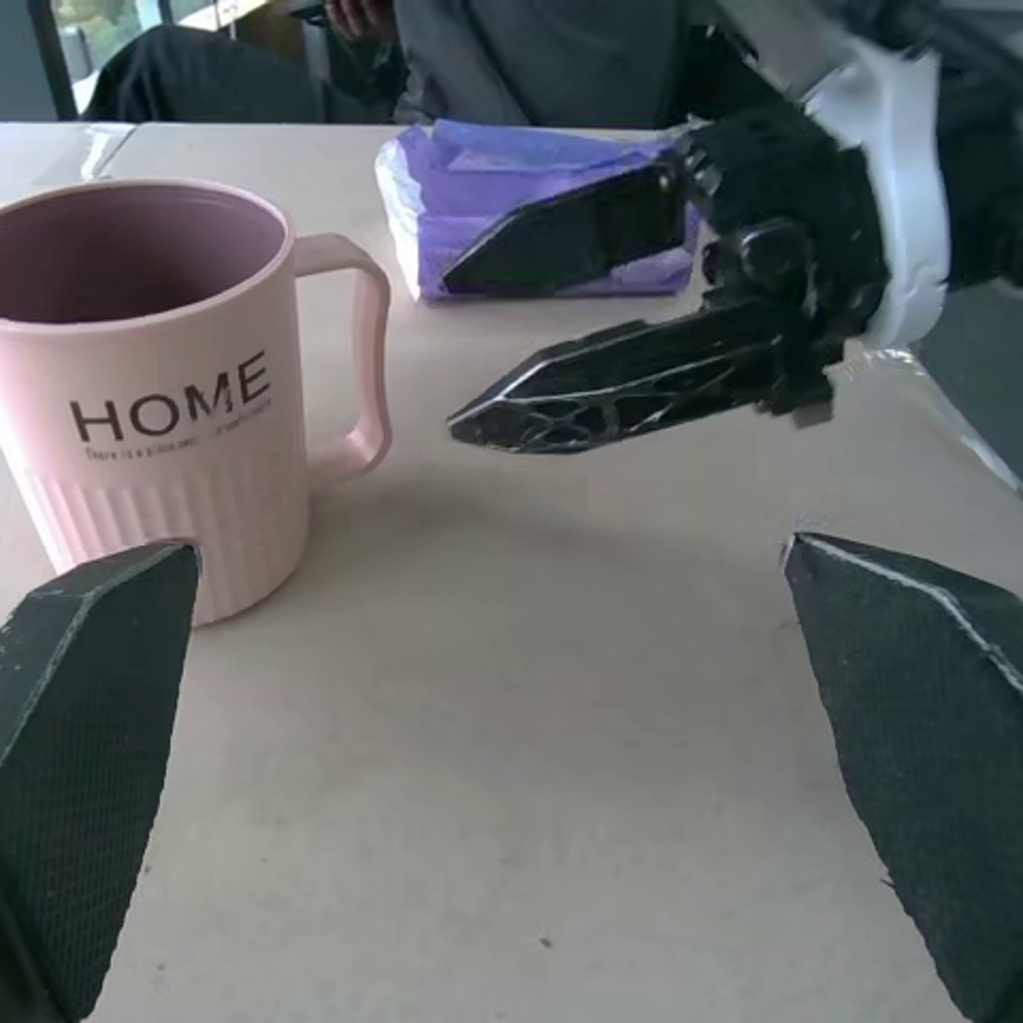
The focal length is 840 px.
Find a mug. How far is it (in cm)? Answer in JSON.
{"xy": [143, 386], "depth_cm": 17.2}
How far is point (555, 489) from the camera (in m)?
0.267
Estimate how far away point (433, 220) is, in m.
0.335
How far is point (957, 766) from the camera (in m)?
0.070
